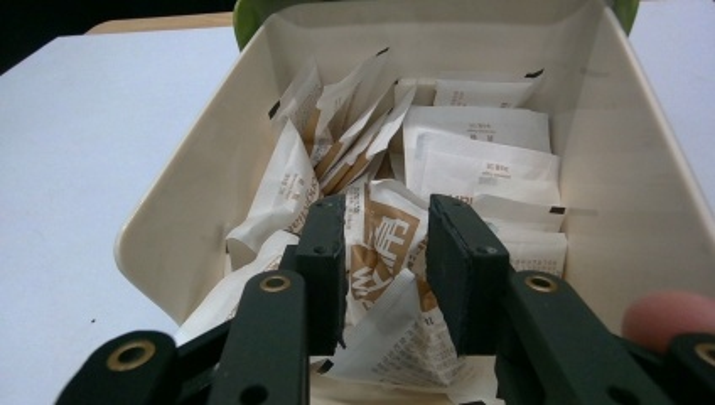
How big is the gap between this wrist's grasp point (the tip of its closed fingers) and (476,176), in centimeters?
5.0

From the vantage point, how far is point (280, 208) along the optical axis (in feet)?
0.49

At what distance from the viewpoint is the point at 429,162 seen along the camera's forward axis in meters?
0.14

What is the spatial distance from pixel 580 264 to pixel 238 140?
0.13 m

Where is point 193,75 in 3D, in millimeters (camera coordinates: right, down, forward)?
(-174, -137, 389)

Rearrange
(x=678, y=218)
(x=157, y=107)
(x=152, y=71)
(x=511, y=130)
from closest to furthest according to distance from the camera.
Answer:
(x=678, y=218), (x=511, y=130), (x=157, y=107), (x=152, y=71)

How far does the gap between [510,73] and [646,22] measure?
261mm

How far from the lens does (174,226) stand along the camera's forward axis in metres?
0.11

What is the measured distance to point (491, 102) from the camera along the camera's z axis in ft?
0.56

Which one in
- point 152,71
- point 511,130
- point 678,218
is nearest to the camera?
point 678,218

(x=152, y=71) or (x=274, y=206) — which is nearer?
(x=274, y=206)

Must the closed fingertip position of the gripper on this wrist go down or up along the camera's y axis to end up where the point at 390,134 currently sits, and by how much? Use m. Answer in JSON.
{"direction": "up", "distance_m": 0.037}

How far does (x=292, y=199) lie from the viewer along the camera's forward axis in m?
0.15

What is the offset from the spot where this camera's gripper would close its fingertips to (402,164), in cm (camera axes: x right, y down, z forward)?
(1.3, -2.6, 5.9)

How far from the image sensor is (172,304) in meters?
0.11

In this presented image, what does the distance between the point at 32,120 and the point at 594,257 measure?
50.2 cm

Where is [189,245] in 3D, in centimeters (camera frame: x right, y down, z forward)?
(-5.5, 1.4, 12.0)

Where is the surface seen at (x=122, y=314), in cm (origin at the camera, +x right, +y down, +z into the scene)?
(-13.7, 6.5, 21.2)

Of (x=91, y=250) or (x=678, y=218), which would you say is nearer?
(x=678, y=218)

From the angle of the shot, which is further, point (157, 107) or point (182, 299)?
point (157, 107)

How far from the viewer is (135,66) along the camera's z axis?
426 millimetres

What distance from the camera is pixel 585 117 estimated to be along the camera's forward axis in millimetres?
132

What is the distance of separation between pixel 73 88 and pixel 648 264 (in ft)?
1.75

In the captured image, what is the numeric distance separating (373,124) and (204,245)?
90mm

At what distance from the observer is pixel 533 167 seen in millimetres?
148

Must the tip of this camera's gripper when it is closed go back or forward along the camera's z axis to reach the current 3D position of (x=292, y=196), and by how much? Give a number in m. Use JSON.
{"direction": "forward", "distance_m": 0.039}

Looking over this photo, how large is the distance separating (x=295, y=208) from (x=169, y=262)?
0.174 ft
